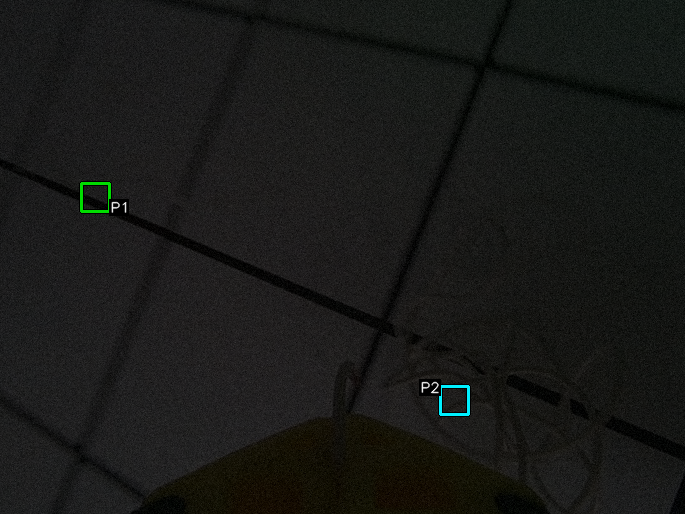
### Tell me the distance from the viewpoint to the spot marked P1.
About 222 mm.

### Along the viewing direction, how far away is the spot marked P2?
It's roughly 166 mm from the lens.

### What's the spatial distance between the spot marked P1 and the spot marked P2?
I'd say 177 mm.

